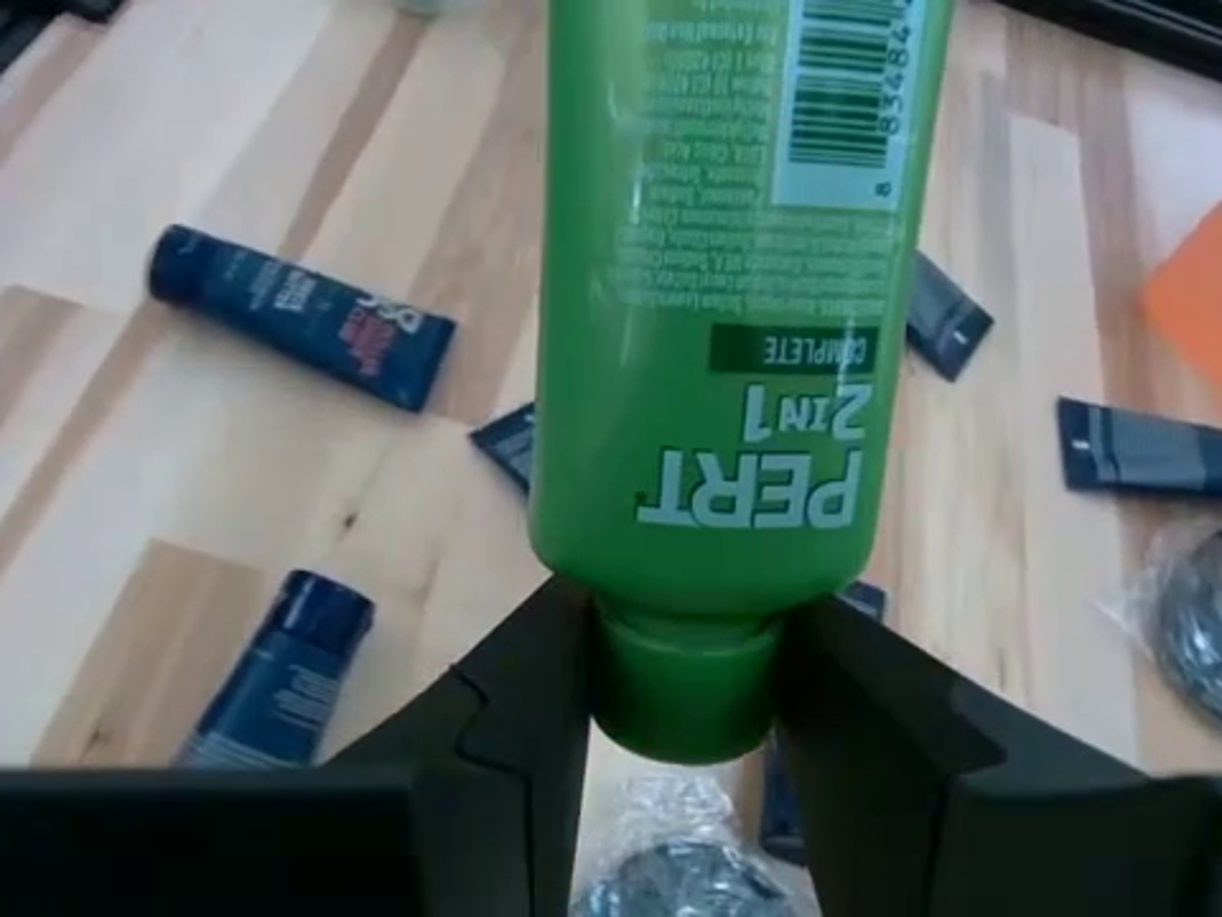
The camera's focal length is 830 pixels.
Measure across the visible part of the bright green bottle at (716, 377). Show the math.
Real span: about 3.4 cm
Opposite edges: (540, 371), (893, 384)
Span in pixels = sqrt((893 - 540)^2 + (384 - 371)^2) = 353 px
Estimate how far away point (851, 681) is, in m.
0.075
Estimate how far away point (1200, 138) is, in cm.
50.0
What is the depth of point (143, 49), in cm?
35.9
